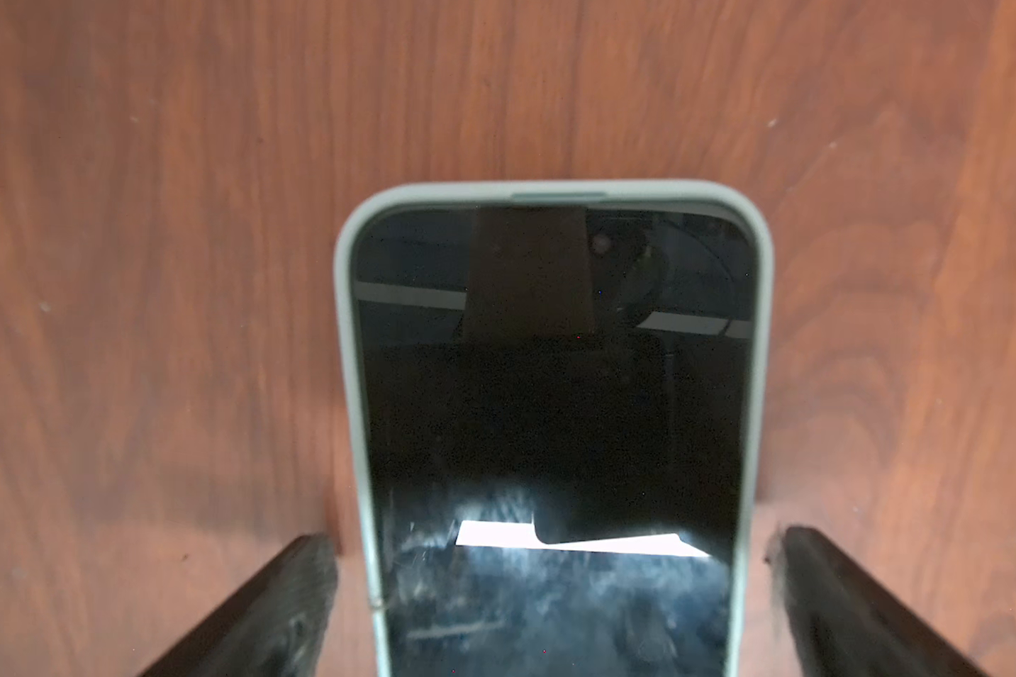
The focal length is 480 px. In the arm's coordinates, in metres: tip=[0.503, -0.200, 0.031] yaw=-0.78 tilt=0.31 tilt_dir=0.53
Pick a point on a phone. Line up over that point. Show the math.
Phone: at (553, 391)
Going straight down, the gripper lands at: (561, 531)
Gap right in the image ≈ -0.001 m
Gap up in the image ≈ 0.029 m
Image right, in the arm's axes = (cos(yaw), sin(yaw)) = (cos(-0.78), sin(-0.78)) = (0.711, -0.703)
Image up, in the arm's axes = (-sin(yaw), cos(yaw)) = (0.703, 0.711)
Move = gap right × image right + gap up × image up = -0.001 × (0.711, -0.703) + 0.029 × (0.703, 0.711) = (0.020, 0.021) m
Target = tip + move = (0.503, -0.200) + (0.020, 0.021) = (0.523, -0.179) m
Distance to move = √(0.020² + 0.021²) = 0.029 m
Lined up before the move (within 0.02 m)? 0.029 ≥ 0.02, so no
